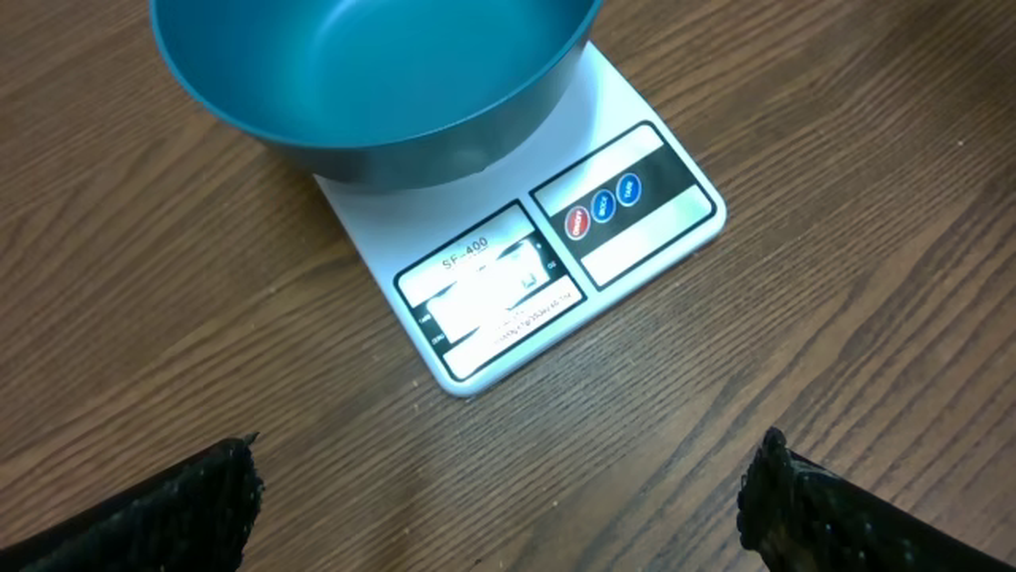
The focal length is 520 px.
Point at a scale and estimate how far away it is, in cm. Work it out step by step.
Position in the image: (505, 251)
Edges: (385, 295), (660, 121)
Size in pixels = √((660 − 385)² + (295 − 121)²) = 325 px
True size ≈ 15.1 cm
Distance from the camera = focal length × true size ÷ size in pixels = 520 × 15.1 ÷ 325 = 24.2 cm
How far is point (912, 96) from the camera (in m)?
0.262
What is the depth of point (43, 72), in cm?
31.0
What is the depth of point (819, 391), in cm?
22.1
